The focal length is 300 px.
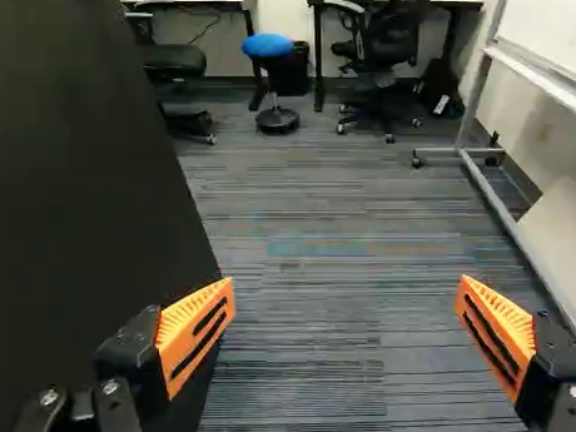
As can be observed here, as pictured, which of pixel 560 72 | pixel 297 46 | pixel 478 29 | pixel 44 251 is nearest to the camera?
pixel 44 251

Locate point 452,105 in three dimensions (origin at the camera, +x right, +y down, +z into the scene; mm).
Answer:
(1342, -911, 2264)

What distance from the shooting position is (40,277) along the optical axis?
1.350ft

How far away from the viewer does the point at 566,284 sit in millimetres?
933

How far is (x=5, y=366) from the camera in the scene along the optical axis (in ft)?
1.197

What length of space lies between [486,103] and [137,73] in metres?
2.107

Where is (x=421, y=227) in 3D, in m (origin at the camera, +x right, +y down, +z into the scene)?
(0.642, 0.052, 1.360)

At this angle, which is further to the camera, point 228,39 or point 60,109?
point 228,39

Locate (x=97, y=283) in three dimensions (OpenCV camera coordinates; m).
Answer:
(-0.286, 0.103, 0.506)

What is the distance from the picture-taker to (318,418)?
0.841m

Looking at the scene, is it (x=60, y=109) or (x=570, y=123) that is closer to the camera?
(x=60, y=109)

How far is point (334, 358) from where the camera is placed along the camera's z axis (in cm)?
95.9

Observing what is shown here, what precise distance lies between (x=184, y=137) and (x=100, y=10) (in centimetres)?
180.9

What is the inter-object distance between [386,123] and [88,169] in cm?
199.7

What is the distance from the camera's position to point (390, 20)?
163.1cm

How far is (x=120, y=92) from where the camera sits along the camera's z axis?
58.2 centimetres

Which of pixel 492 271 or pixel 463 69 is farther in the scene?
pixel 463 69

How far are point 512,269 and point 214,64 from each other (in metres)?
2.938

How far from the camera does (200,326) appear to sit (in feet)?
0.530

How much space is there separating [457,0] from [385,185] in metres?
1.490

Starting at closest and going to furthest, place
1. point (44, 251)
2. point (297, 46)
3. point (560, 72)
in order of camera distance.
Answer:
point (44, 251) < point (560, 72) < point (297, 46)

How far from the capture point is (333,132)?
86.73 inches

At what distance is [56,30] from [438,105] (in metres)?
2.394
